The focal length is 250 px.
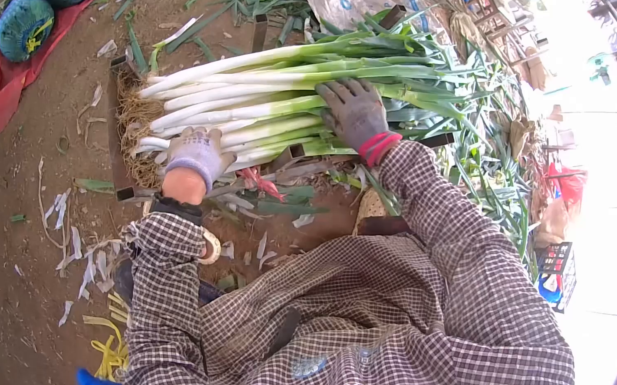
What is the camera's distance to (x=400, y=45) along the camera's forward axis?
491 millimetres

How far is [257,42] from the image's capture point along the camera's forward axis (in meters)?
0.474

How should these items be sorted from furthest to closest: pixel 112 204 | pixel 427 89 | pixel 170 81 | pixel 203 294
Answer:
pixel 112 204 > pixel 427 89 > pixel 170 81 > pixel 203 294

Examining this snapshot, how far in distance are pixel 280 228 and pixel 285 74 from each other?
19.40 inches

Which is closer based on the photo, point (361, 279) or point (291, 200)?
point (361, 279)

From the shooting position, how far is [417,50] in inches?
20.01

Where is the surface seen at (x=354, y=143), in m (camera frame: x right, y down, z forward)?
(0.077, -0.082, 0.415)

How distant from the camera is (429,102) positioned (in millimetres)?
495

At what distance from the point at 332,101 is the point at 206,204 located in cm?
49.3

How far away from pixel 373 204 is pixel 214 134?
2.017 ft

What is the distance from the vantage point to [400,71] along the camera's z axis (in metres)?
0.406

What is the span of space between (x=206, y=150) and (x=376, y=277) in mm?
456

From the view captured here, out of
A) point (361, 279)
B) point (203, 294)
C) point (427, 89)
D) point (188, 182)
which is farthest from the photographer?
point (361, 279)

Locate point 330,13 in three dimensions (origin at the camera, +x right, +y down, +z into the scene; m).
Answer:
(0.090, -0.765, 0.874)

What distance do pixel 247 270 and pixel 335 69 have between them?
629mm

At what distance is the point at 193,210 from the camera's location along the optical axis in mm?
268

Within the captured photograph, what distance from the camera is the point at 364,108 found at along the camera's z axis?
395mm

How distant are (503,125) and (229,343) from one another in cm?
175.9

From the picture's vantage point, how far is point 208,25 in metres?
0.752

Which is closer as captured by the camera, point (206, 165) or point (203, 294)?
point (206, 165)

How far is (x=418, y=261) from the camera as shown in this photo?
1.594 ft

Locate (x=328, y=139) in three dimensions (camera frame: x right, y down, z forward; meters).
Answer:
(0.042, -0.114, 0.533)
